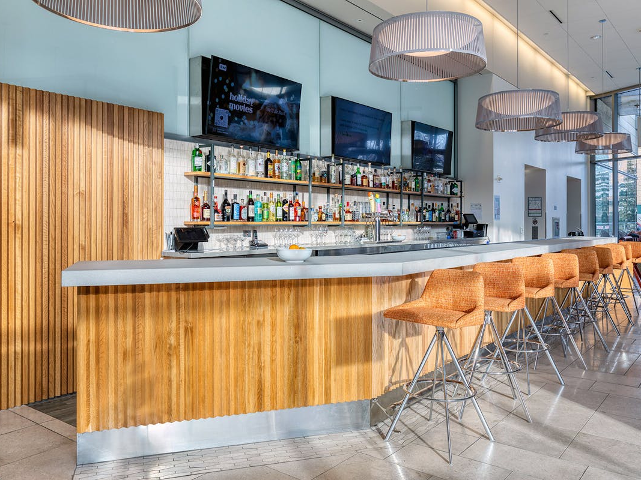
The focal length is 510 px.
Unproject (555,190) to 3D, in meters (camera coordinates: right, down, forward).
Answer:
(5.17, -1.09, 11.20)

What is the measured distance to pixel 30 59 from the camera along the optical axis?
3.93 meters

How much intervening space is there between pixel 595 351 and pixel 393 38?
145 inches

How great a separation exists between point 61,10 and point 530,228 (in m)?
10.2

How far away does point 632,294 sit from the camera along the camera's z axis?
7.03 metres

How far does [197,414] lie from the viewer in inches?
112

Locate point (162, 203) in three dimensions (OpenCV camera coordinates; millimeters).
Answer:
(-1348, -316, 4430)

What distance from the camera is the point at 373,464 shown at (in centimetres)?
266

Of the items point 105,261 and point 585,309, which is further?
point 585,309

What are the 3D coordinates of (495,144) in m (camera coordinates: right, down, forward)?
(3.01, -1.64, 8.77)

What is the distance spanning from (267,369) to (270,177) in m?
2.99

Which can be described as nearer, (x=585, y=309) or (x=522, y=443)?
(x=522, y=443)

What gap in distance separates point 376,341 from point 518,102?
2.87 m

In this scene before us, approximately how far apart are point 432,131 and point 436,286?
5.50 metres

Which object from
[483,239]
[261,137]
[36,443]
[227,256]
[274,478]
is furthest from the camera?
[483,239]

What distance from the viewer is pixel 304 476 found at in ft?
8.35

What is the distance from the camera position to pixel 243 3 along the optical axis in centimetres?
546

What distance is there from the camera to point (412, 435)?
3019mm

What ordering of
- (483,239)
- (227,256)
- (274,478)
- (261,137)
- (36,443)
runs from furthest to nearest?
(483,239) > (261,137) > (227,256) > (36,443) > (274,478)

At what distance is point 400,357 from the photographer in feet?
11.0

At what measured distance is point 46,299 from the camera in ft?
12.3

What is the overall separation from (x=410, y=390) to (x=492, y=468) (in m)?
0.59
